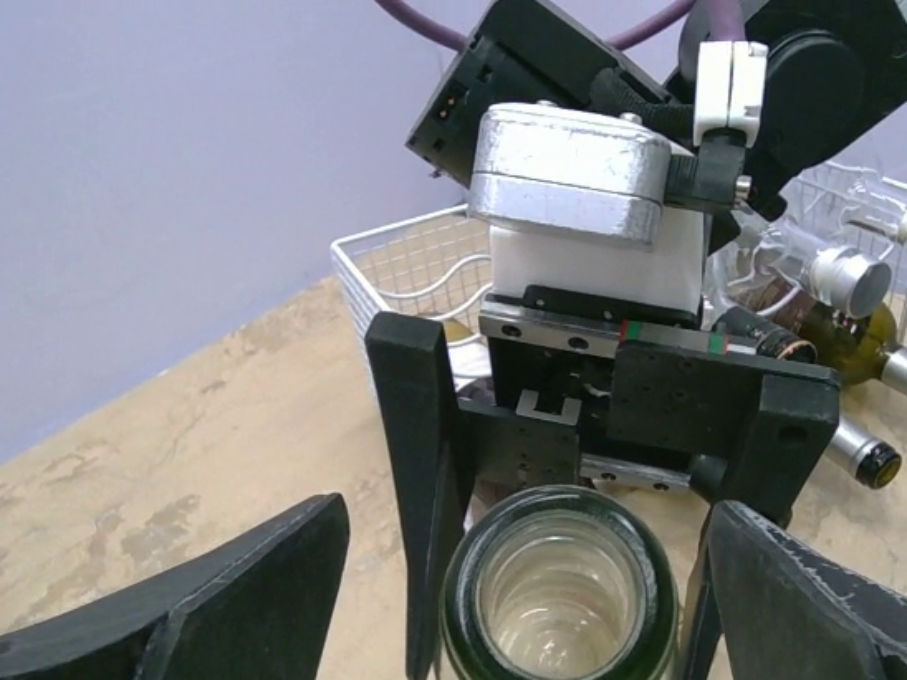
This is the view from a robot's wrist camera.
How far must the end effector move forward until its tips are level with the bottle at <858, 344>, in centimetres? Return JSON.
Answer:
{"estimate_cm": 29.3}
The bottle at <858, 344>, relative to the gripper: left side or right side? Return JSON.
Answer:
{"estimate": "right"}
